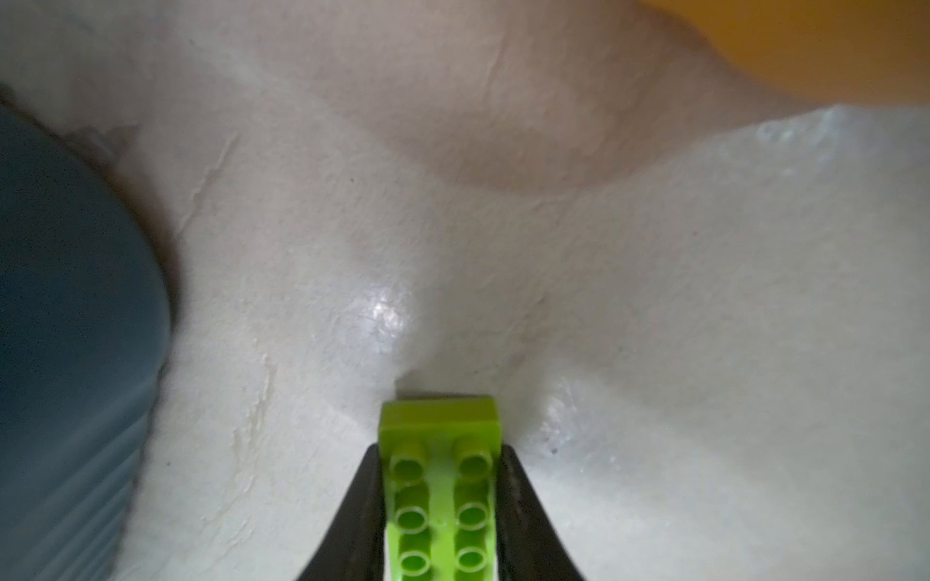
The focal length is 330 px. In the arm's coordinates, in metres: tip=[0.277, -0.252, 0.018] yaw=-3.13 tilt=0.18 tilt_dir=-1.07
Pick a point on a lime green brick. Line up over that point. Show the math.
Lime green brick: at (439, 482)
Where the gripper would land: (451, 465)
Error right in the image ~ -0.002 m
Error up in the image ~ 0.006 m, after correcting for the viewing angle (in raw pixels, the point is below the landing spot)
Image right, in the arm's axes = (cos(yaw), sin(yaw)) = (cos(-3.13), sin(-3.13)) = (-1.000, -0.012)
Image up, in the arm's axes = (-sin(yaw), cos(yaw)) = (0.012, -1.000)
Move = error right * image right + error up * image up = -0.002 * (-1.000, -0.012) + 0.006 * (0.012, -1.000) = (0.002, -0.006) m
Target = tip + move = (0.277, -0.252) + (0.002, -0.006) = (0.279, -0.258) m
Distance to move = sqrt(0.002**2 + (-0.006)**2) = 0.006 m
Lined up before moving (within 0.02 m)? 0.006 < 0.02, so yes
